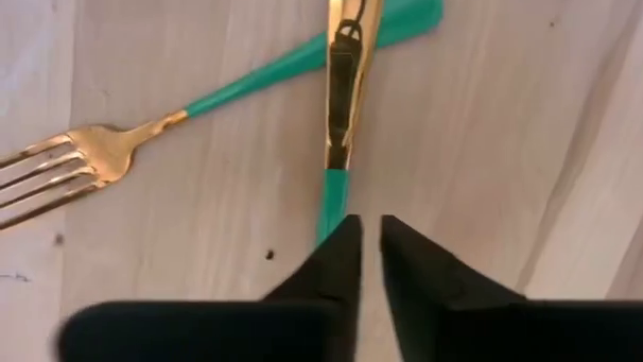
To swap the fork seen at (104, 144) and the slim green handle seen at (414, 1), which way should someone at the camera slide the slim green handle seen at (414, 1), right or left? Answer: Left
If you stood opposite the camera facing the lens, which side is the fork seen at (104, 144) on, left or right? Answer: Right
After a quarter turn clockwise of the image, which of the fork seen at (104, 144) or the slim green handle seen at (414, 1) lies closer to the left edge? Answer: The fork
